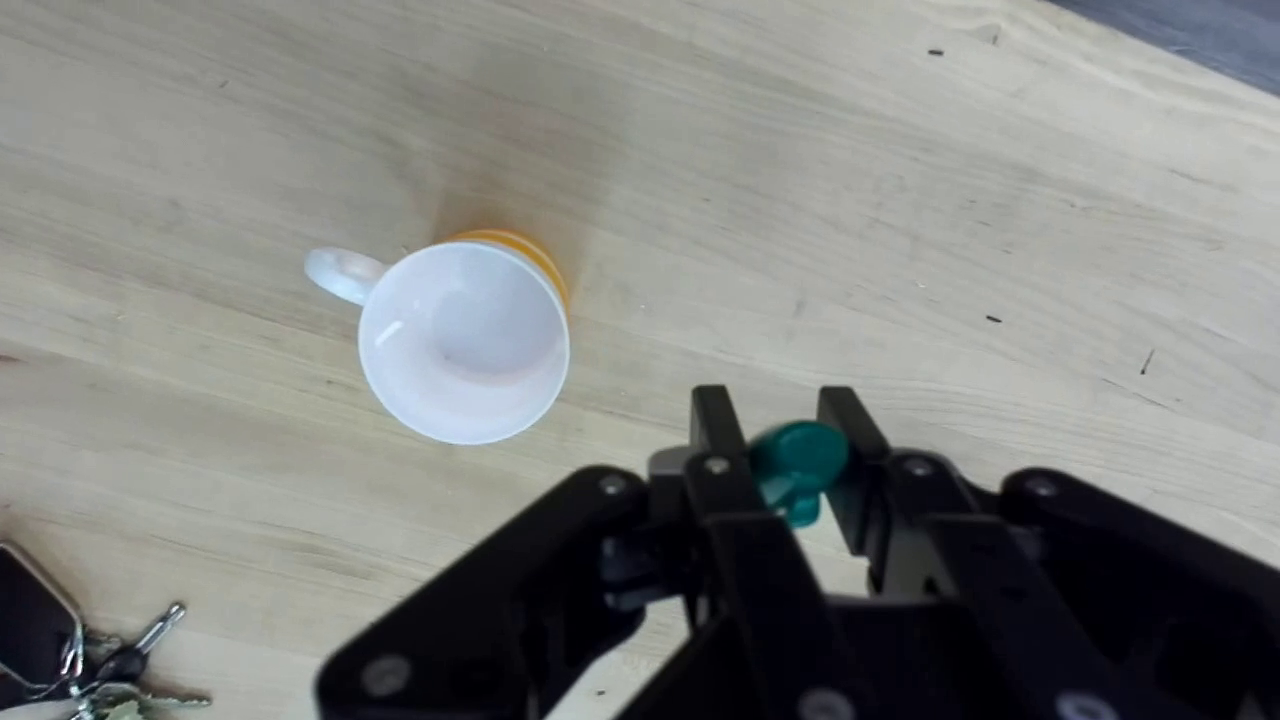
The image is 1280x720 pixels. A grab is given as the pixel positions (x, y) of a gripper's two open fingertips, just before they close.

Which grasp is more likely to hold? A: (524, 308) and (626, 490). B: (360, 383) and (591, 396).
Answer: B

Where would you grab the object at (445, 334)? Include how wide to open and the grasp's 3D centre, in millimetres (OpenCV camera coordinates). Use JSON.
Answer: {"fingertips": [[399, 249], [578, 361]], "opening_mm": 90, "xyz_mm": [-66, -24, 320]}

